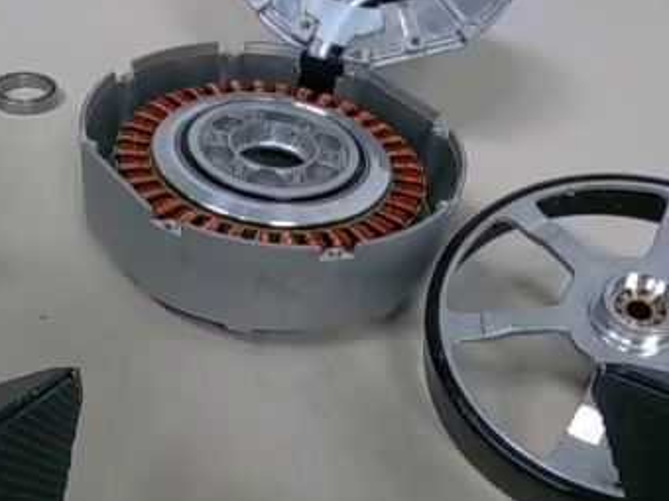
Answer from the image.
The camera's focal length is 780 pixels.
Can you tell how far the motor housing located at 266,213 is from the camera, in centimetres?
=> About 17.6 centimetres.
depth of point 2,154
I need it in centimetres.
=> About 21.2 centimetres.
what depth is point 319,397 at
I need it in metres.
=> About 0.169 metres.
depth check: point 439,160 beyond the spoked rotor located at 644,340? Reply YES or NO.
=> YES.
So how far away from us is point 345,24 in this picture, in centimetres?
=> About 22.7 centimetres.
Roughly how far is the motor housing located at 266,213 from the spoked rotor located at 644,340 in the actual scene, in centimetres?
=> About 8.2 centimetres.
